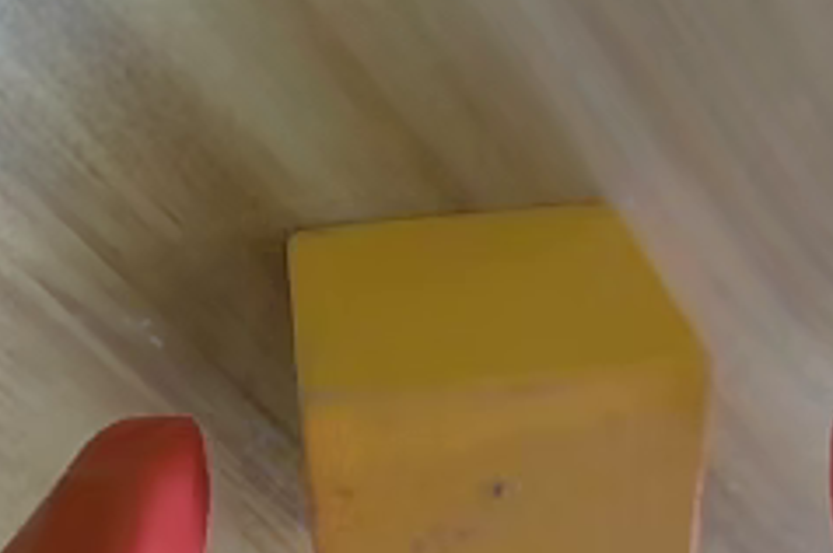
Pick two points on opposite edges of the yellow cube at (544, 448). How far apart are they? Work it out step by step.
Real size: about 3.8 cm
Opposite edges: (311, 472), (704, 432)
Size in the image = sqrt((704 - 311)^2 + (472 - 432)^2) = 395 px
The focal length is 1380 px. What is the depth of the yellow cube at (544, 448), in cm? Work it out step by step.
Depth = focal length * real size / size in the image = 1380 * 3.8 / 395 = 13.3 cm
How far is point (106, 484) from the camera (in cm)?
12.4
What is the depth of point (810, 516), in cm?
19.3
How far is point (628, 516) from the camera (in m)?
0.14
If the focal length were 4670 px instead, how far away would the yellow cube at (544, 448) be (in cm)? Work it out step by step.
Depth = focal length * real size / size in the image = 4670 * 3.8 / 395 = 44.9 cm
